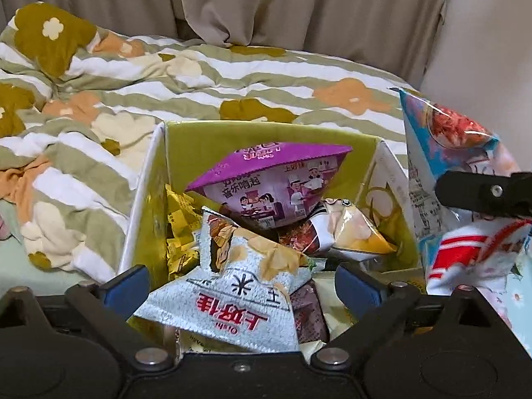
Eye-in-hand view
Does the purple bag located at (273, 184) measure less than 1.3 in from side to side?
Nope
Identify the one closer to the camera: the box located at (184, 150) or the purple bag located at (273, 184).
The nearer one is the purple bag.
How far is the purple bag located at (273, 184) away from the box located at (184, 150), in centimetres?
It comes to 10 cm.
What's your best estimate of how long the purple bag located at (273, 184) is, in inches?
close to 5 in
